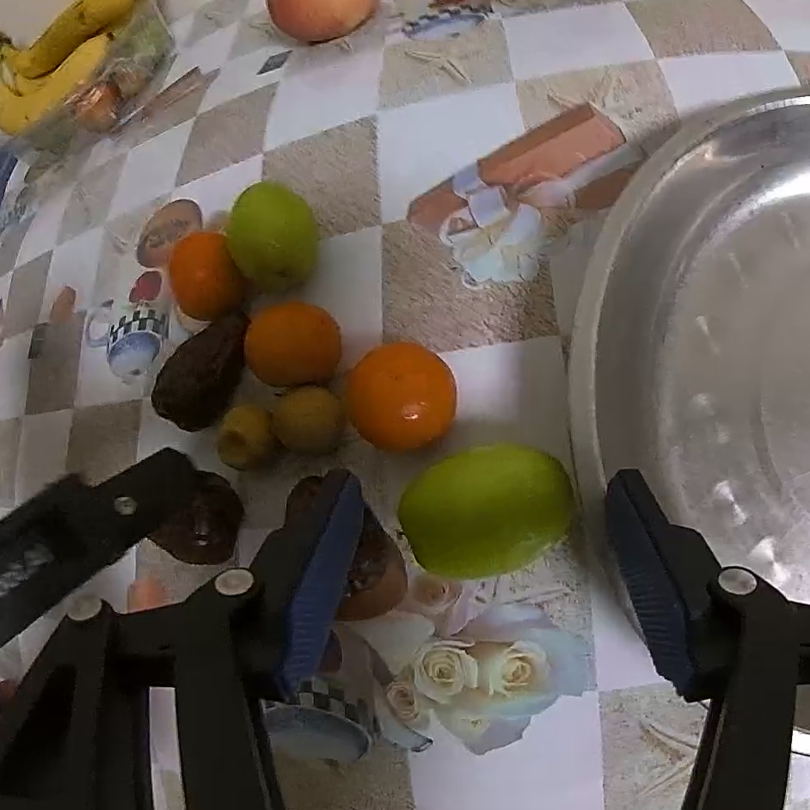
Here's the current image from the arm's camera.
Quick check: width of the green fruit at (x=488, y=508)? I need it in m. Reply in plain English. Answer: Just about 0.048 metres.
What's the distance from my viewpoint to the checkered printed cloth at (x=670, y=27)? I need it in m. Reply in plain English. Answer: About 0.213 metres from the camera.
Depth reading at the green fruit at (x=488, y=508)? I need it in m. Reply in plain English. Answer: Its depth is about 0.135 metres.
